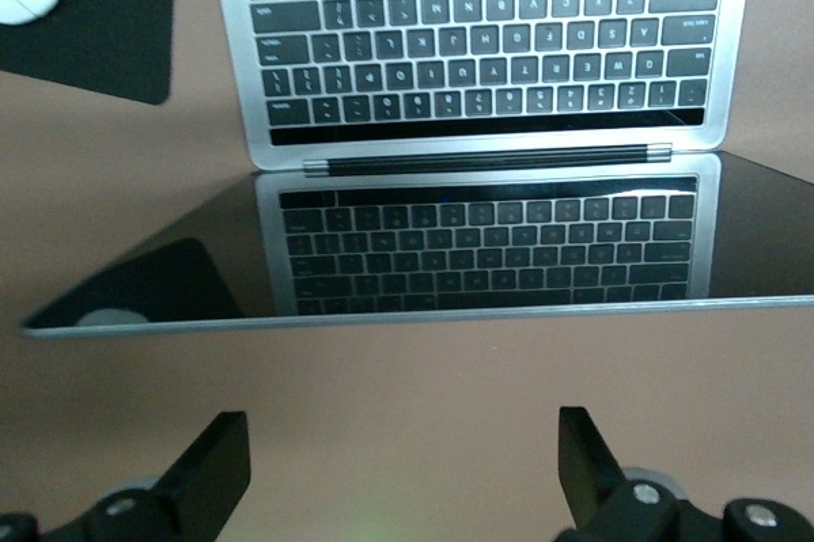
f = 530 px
What is the remaining forward travel for the fingers to reach the laptop seen at column 417, row 31?
158 millimetres
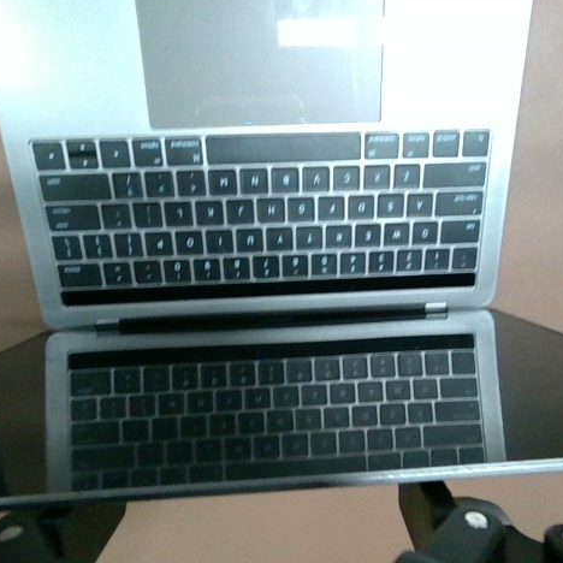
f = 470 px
What is the remaining forward travel for the fingers to reach the laptop seen at column 226, row 150?
122 millimetres
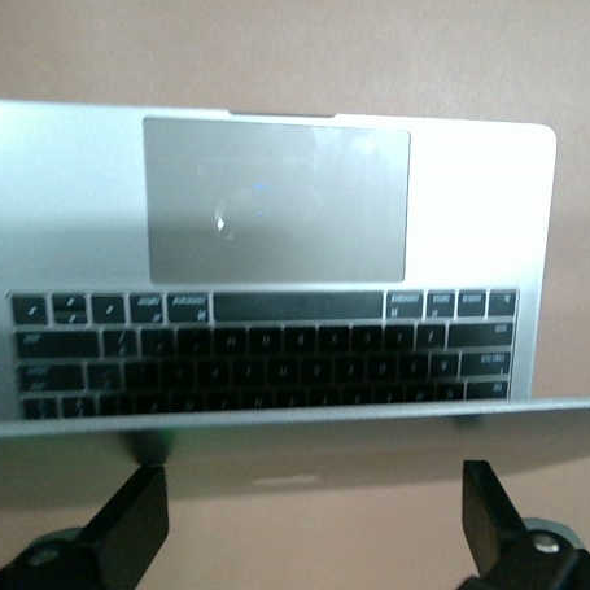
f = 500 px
What is the remaining forward travel for the fingers to reach the laptop seen at column 177, row 259?
100 millimetres
